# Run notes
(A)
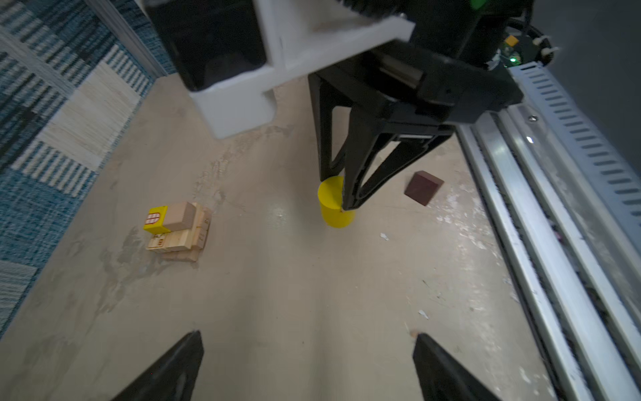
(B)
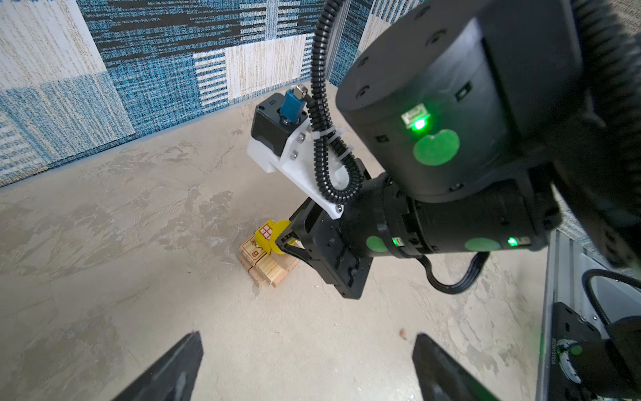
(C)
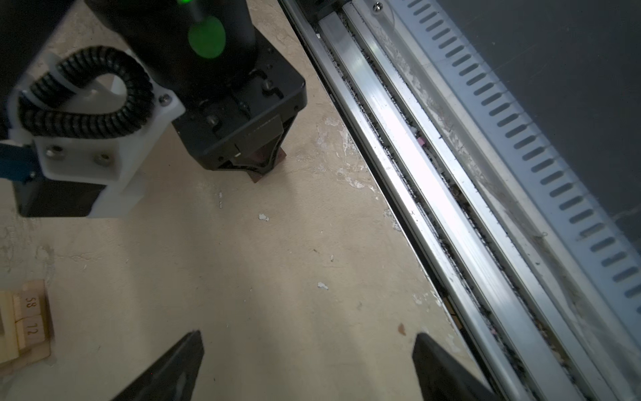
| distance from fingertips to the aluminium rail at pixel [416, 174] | 6.4 in. |
